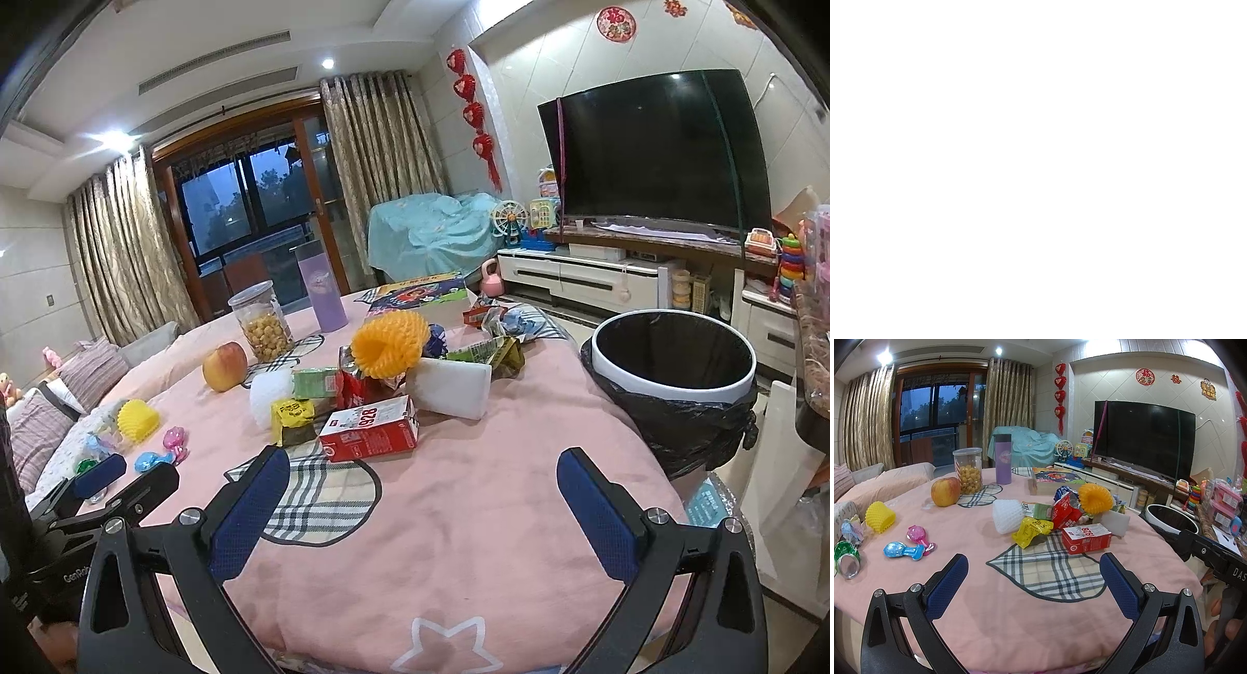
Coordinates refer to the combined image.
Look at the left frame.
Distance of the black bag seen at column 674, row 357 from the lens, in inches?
The camera is 12.8 inches from the black bag seen at column 674, row 357.
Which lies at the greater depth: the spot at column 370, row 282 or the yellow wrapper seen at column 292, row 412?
Probably the spot at column 370, row 282.
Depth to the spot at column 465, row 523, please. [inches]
It's 7.7 inches away.
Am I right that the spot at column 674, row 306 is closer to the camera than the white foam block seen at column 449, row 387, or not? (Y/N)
N
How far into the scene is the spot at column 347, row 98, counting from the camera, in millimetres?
2043 millimetres.
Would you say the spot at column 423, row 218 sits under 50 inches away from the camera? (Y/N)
N
